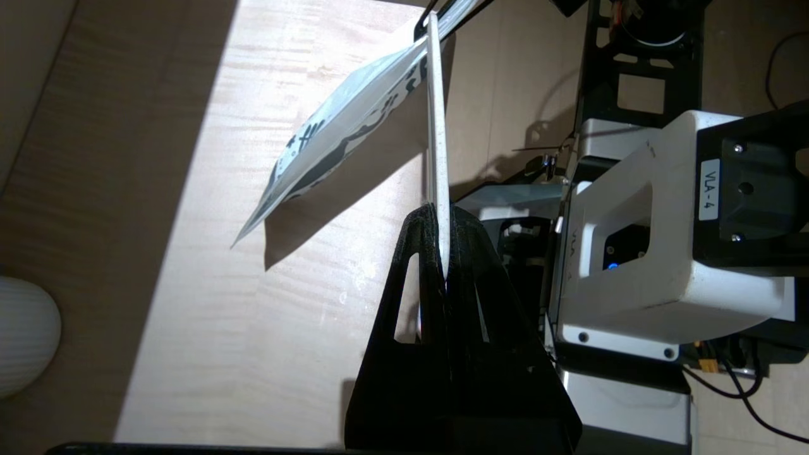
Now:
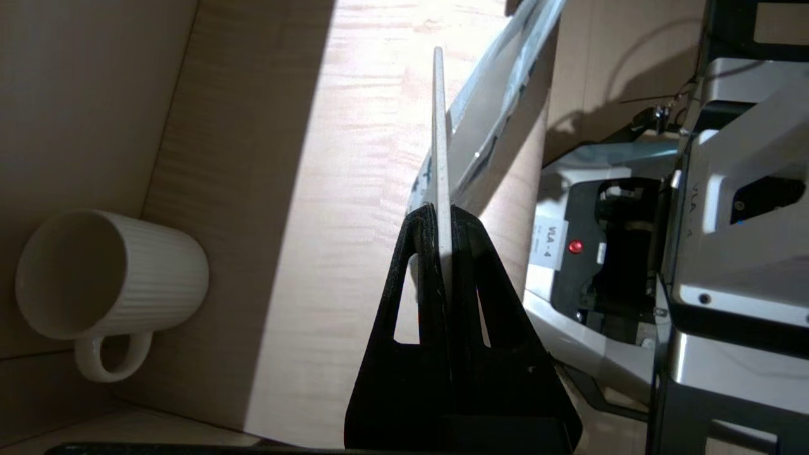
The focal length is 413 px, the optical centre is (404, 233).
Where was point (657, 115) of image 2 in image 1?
[545, 163]
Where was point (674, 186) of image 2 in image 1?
[557, 231]
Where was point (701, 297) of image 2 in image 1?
[581, 335]
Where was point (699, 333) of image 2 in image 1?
[578, 370]
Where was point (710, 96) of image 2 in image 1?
[584, 151]
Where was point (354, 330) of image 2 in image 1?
[232, 389]
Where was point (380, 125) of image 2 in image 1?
[268, 169]
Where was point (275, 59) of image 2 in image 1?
[156, 93]
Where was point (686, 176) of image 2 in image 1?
[567, 222]
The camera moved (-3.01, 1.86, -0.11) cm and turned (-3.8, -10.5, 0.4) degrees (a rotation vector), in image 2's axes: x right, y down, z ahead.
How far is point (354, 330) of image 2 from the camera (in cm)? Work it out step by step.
In image 1: (232, 389)
Lens distortion: small
With the camera's turn undone = (232, 389) rotated by (3.8, 10.5, -0.4) degrees = (319, 352)
Shift in x = 319 − 354 = -35 px
Pixels from centre = 319 − 404 = -85 px
Depth = (focal length × move right − pixels from centre × move ahead) / shift = (413 × (-3.01) − (-85) × (-0.11)) / (-35) = (-1243.13 − 9.35) / (-35) = -1252.48 / (-35) = 35.8 cm
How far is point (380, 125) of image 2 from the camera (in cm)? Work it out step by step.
In image 1: (268, 169)
Lens distortion: small
With the camera's turn undone = (268, 169) rotated by (3.8, 10.5, -0.4) degrees = (346, 145)
Shift in x = 346 − 380 = -34 px
Pixels from centre = 346 − 404 = -58 px
Depth = (focal length × move right − pixels from centre × move ahead) / shift = (413 × (-3.01) − (-58) × (-0.11)) / (-34) = (-1243.13 − 6.38) / (-34) = -1249.51 / (-34) = 36.8 cm
